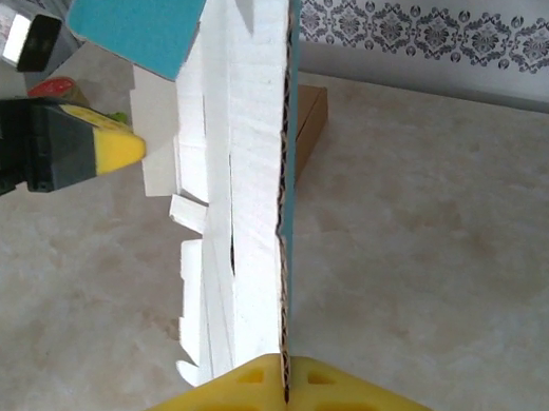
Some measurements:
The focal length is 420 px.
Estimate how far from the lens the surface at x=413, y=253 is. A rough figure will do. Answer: 440 millimeters
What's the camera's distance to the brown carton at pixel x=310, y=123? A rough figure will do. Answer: 525 millimeters
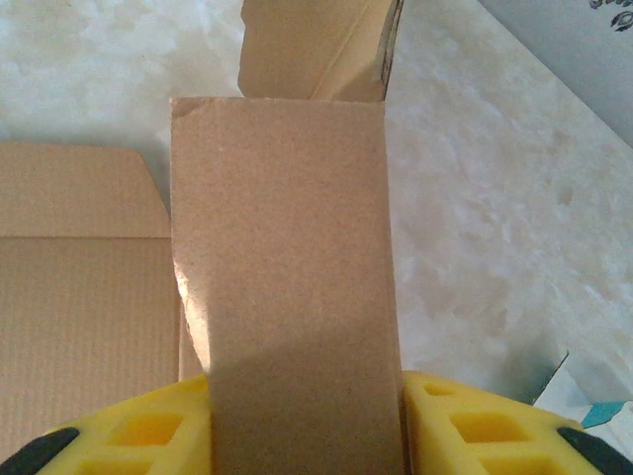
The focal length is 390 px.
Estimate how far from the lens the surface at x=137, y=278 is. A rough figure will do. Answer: 210 millimeters
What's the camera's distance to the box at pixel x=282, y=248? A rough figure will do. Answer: 73 millimeters
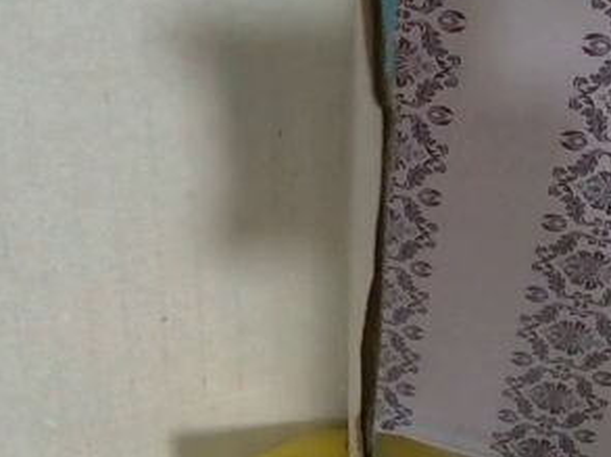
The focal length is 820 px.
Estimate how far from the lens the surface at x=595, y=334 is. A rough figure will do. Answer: 533 millimeters
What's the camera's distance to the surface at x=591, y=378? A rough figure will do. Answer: 556 millimeters
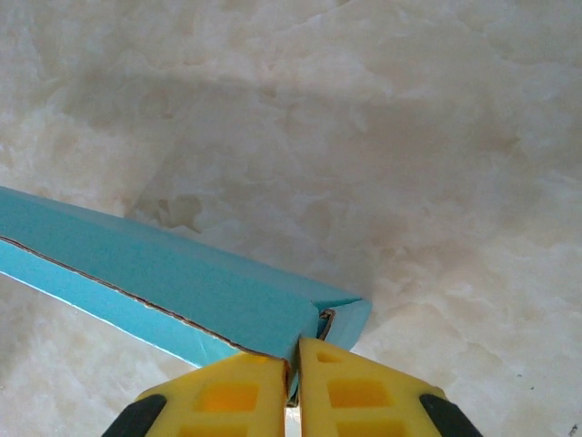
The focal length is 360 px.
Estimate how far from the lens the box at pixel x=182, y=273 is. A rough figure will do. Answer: 108 millimeters
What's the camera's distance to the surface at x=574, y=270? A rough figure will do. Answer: 187 millimeters
